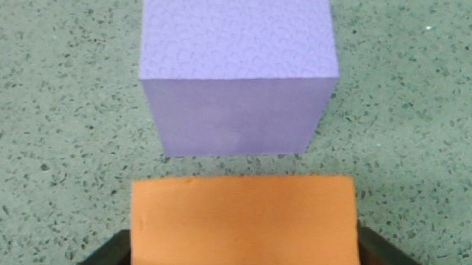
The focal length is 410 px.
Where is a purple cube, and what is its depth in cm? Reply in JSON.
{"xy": [240, 64], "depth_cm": 12.5}
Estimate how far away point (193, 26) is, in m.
0.130
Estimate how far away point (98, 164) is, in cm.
17.4
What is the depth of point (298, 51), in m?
0.127
